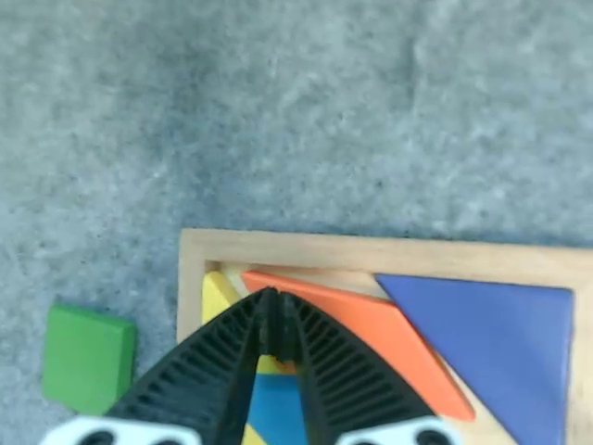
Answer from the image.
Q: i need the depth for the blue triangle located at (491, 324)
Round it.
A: 0.11 m
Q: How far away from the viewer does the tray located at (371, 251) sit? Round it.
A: 0.12 m
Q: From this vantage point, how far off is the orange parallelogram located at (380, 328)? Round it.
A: 0.12 m
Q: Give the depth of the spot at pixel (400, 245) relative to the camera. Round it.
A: 0.11 m
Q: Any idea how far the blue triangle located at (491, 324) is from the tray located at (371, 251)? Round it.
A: 0.04 m
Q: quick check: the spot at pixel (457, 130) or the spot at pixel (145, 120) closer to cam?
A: the spot at pixel (457, 130)
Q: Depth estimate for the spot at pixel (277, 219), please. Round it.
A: 0.13 m
